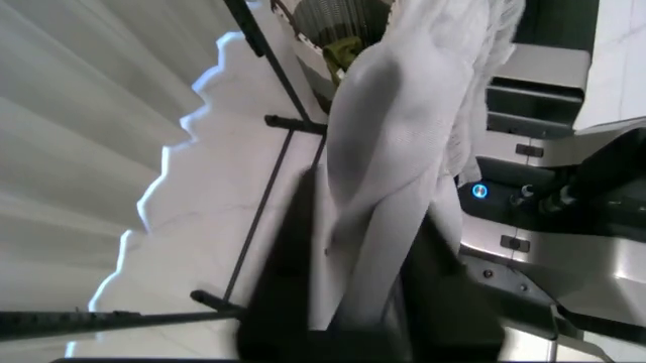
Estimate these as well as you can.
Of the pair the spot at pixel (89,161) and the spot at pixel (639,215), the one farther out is the spot at pixel (89,161).
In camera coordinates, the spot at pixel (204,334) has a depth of 110.6 centimeters.
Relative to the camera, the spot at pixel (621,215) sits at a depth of 25.6 centimeters.
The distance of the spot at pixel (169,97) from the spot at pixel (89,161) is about 38.4 centimeters.
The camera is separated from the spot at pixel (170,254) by 124.5 centimeters.
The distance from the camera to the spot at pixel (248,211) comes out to 122.8 centimeters.
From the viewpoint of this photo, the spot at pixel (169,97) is 130.0 centimeters away.
